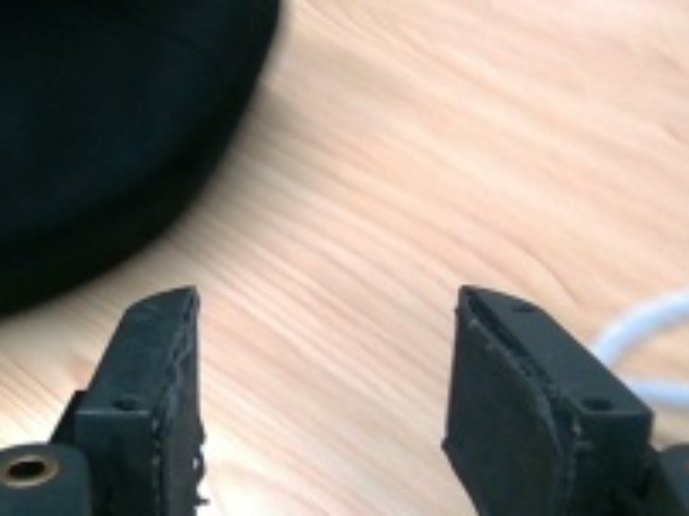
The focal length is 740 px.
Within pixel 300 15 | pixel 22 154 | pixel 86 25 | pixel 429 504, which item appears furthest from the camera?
pixel 300 15

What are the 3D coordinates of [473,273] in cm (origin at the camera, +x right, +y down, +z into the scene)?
(4.1, 0.5, 24.9)

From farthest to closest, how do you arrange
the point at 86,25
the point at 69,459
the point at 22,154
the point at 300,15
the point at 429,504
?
the point at 300,15 > the point at 86,25 > the point at 22,154 > the point at 429,504 > the point at 69,459

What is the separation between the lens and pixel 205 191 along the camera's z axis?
10.79 inches

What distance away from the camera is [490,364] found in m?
0.092

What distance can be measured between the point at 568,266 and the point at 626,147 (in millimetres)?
75

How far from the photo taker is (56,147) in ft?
0.753

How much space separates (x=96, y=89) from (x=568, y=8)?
24.8cm

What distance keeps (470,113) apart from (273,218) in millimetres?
103

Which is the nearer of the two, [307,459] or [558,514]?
[558,514]

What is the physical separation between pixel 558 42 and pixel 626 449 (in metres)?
0.318

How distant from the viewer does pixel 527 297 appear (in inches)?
9.52

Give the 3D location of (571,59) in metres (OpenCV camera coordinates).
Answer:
(0.101, -0.089, 0.349)

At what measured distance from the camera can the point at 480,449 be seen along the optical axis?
9.6 cm

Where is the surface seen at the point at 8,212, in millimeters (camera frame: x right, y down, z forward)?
(-102, -14, 216)

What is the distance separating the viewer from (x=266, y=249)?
253 millimetres

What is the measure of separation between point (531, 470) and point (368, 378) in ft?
0.442

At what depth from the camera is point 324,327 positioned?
9.01 inches

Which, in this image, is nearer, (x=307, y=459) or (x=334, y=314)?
(x=307, y=459)

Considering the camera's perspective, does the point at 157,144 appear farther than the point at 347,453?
Yes

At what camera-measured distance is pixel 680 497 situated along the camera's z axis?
0.066 meters

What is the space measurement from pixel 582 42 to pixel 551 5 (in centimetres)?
3.7

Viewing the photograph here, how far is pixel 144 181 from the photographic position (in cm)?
23.8
